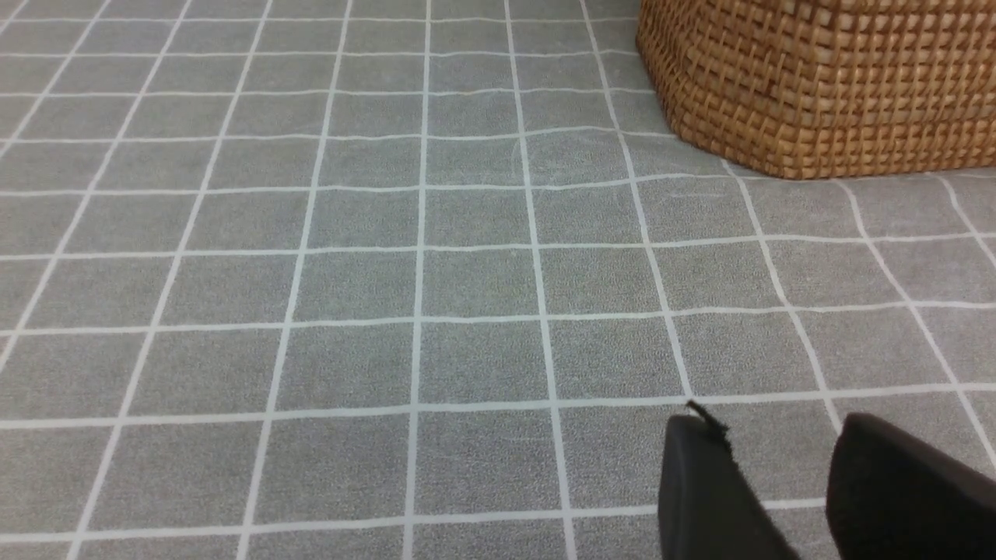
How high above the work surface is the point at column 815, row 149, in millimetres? Approximately 17 mm.
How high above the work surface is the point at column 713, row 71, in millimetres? Approximately 38 mm.
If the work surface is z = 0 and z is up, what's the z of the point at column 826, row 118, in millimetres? Approximately 33 mm.
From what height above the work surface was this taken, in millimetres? Approximately 203 mm.
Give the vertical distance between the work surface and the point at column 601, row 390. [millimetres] Approximately 0 mm.
